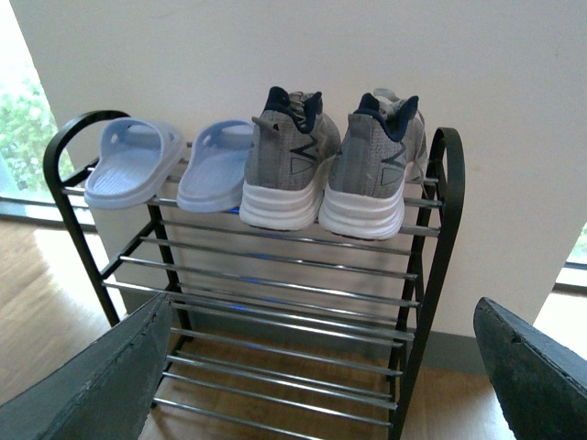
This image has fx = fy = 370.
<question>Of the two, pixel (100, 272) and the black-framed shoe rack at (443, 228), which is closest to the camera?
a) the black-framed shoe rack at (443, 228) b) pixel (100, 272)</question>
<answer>a) the black-framed shoe rack at (443, 228)</answer>
